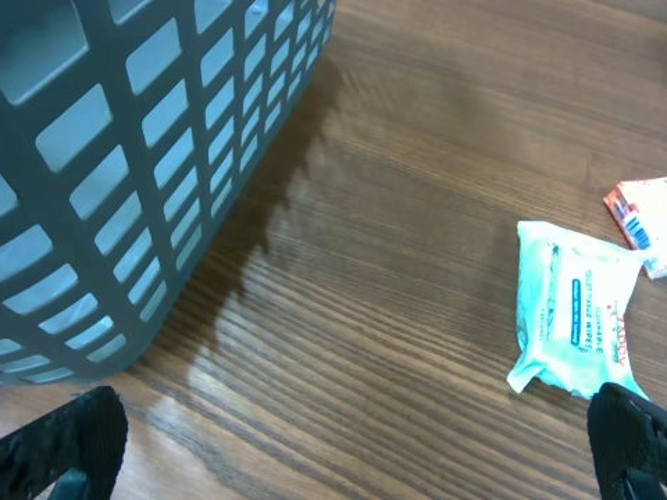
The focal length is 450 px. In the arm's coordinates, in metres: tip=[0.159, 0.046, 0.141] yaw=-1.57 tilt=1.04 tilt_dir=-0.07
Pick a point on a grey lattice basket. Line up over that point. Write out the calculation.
Grey lattice basket: at (103, 106)
Where the gripper would land: (318, 487)
Error right in the picture ≈ -0.074 m
Error up in the picture ≈ 0.080 m
Picture right, in the arm's axes = (cos(yaw), sin(yaw)) = (cos(-1.57), sin(-1.57)) = (0.001, -1.000)
Picture up, in the arm's axes = (-sin(yaw), cos(yaw)) = (1.000, 0.001)
Move = error right × picture right + error up × picture up = -0.074 × (0.001, -1.000) + 0.080 × (1.000, 0.001) = (0.080, 0.074) m
New position = tip + move = (0.159, 0.046) + (0.080, 0.074) = (0.239, 0.120) m
Distance to move = √(0.080² + 0.074²) = 0.109 m
Lined up before moving (within 0.02 m)? 0.109 ≥ 0.02, so no
